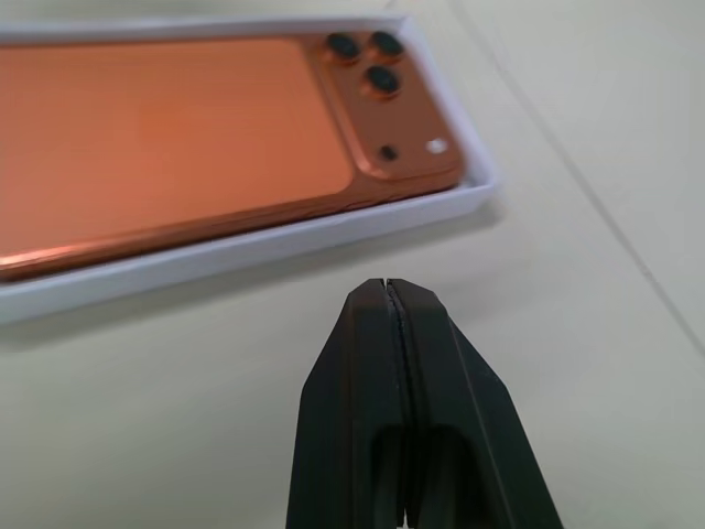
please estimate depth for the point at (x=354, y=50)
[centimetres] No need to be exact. Around 18 cm.
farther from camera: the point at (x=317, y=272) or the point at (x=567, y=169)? It would be the point at (x=567, y=169).
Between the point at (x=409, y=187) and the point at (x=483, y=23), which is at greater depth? The point at (x=483, y=23) is deeper.
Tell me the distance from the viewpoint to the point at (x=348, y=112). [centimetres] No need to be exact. Its depth is about 17 cm.
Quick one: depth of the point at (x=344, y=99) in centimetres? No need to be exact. It's 17 cm away.
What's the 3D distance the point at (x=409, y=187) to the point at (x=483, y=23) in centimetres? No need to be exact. Roughly 14 cm.
